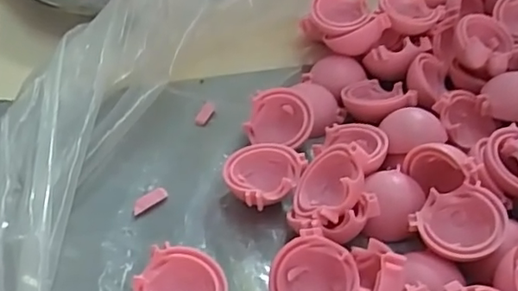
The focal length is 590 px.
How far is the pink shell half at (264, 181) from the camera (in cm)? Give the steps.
Edges: (223, 165), (306, 165)
True size ≈ 3.2 cm
Size in the image = 306 − 223 = 83 px
Distance = focal length × true size / size in the image = 590 × 3.2 / 83 = 22.7 cm
